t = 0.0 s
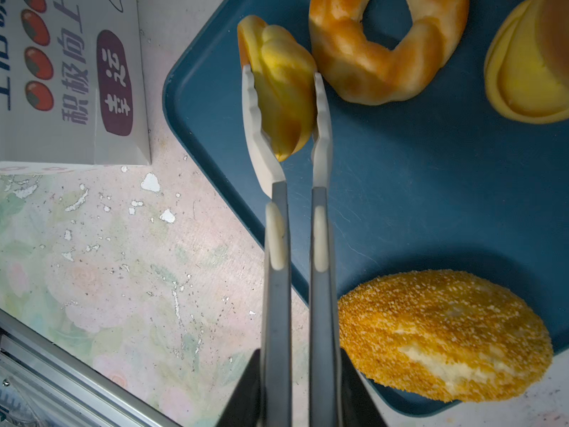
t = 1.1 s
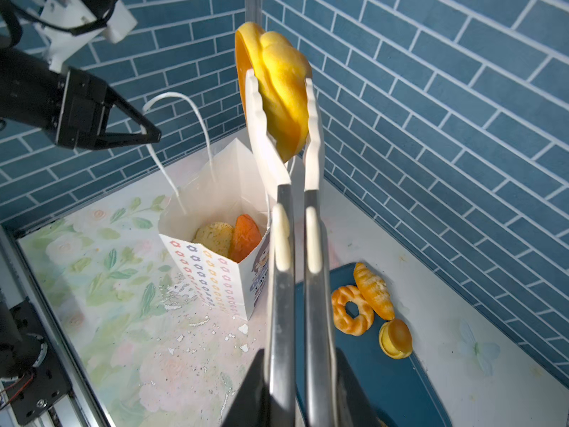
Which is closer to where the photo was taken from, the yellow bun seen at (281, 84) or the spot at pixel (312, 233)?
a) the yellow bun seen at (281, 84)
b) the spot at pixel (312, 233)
b)
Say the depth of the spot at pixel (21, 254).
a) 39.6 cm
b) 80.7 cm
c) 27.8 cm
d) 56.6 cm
d)
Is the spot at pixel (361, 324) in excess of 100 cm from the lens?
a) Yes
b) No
b)
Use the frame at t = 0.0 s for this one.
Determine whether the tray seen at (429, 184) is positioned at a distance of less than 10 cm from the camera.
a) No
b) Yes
a)
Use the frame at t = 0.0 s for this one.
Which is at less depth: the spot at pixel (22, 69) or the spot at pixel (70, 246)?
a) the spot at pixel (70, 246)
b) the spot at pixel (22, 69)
b)
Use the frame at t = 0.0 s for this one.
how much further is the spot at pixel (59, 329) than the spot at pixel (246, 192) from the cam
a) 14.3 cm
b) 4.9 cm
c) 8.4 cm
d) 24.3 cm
c)
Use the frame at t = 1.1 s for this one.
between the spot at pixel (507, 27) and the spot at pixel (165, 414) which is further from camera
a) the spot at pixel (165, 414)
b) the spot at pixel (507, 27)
a)
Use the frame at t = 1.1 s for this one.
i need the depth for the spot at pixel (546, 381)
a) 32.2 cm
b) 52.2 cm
b)
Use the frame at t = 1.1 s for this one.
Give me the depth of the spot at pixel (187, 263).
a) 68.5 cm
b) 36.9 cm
b)
